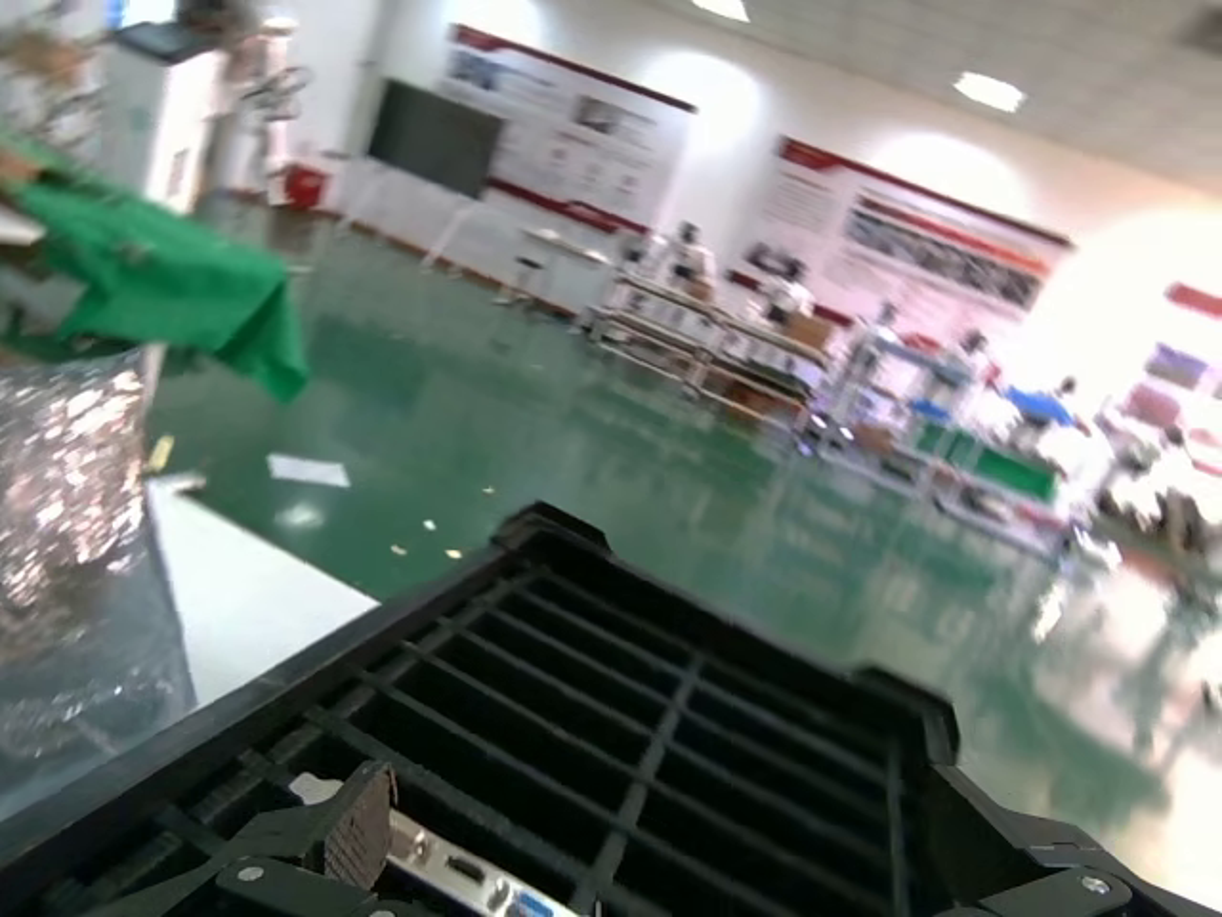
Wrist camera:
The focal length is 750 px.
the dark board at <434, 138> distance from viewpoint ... 679.2 cm
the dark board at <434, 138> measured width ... 72.5 cm
